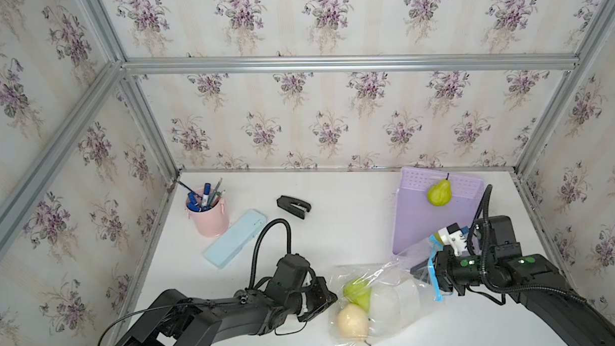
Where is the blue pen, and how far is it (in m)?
(207, 187), 1.017 m
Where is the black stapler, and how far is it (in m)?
(286, 203), 1.117 m
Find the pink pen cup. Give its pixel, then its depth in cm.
(214, 221), 102.8 cm
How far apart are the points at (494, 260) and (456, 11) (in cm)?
62.6
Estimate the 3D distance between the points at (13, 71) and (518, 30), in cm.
109.7
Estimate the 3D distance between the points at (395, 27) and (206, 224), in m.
0.73
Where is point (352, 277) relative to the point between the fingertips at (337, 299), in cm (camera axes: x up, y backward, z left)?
5.4, 0.3, -3.7
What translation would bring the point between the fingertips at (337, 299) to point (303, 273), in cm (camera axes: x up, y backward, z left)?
9.2, 15.8, 6.9
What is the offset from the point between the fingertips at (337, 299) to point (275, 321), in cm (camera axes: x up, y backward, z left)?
1.3, 21.6, 11.6
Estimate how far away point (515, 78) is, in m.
1.03
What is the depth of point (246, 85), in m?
1.04
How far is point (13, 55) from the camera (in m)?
0.66
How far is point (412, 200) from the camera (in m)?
1.15
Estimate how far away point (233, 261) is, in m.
1.00
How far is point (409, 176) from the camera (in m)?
1.14
